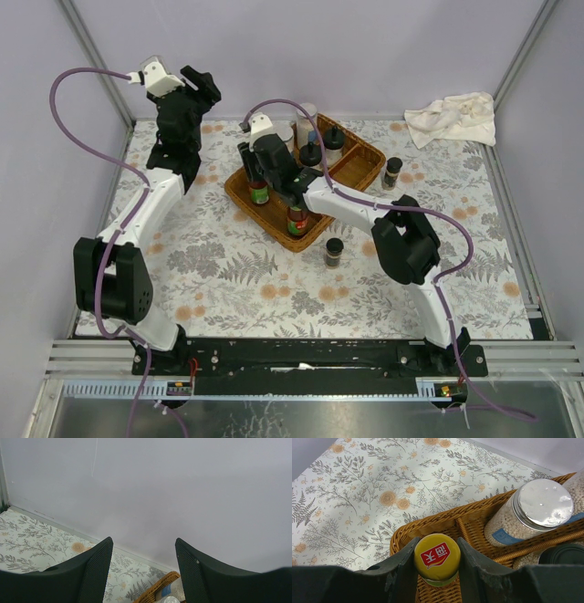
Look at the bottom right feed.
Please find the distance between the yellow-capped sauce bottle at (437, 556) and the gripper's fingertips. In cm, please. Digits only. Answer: 4.9
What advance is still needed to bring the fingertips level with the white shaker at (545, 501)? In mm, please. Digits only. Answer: 35
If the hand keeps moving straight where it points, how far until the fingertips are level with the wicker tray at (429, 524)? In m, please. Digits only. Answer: 0.080
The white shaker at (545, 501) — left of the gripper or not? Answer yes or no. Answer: No.
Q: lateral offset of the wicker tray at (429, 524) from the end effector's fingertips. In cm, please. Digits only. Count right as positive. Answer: -1.6
